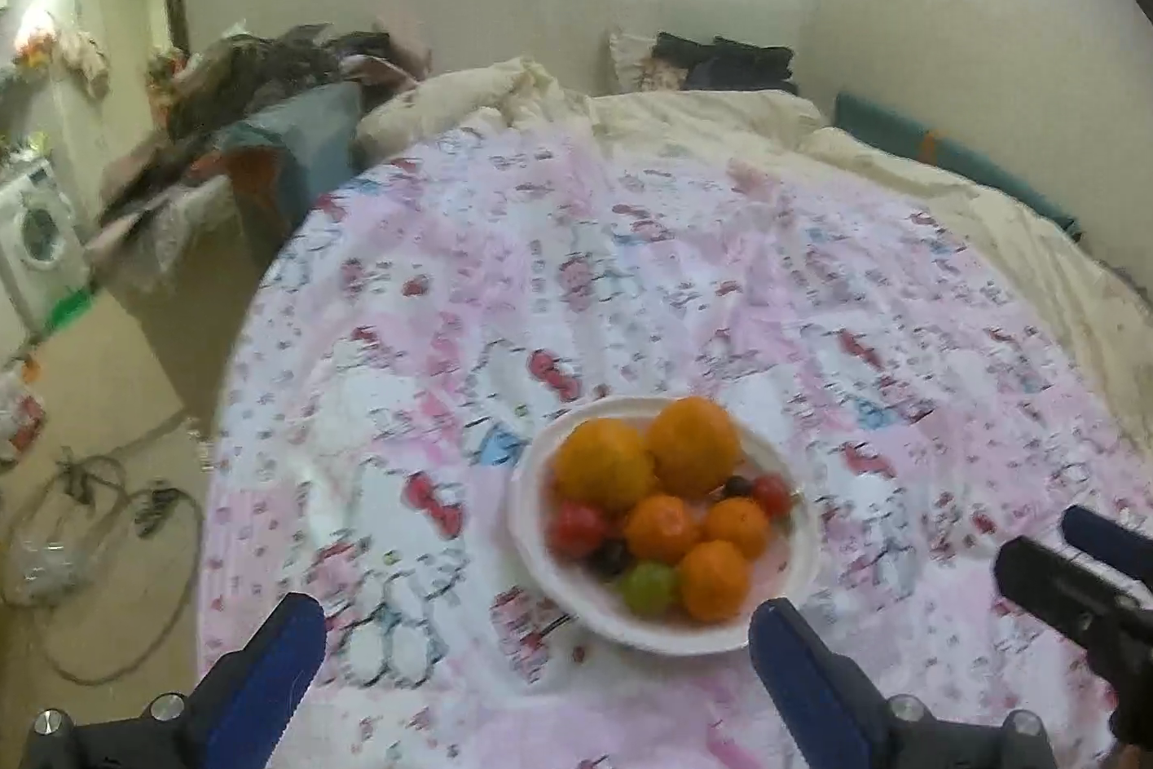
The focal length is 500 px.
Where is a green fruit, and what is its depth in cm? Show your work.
Location: (648, 586)
Edge pixels: (619, 589), (677, 589)
Apparent size = 677 − 619 = 58 px
True size ≈ 3.2 cm
Distance from the camera = focal length × true size / apparent size = 500 × 3.2 / 58 = 27.6 cm
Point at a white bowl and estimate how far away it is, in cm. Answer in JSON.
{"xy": [788, 567], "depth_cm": 27.3}
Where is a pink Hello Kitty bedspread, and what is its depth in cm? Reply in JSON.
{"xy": [472, 752], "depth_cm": 20.8}
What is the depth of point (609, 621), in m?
0.244
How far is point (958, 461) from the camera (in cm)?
31.9
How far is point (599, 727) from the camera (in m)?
0.227
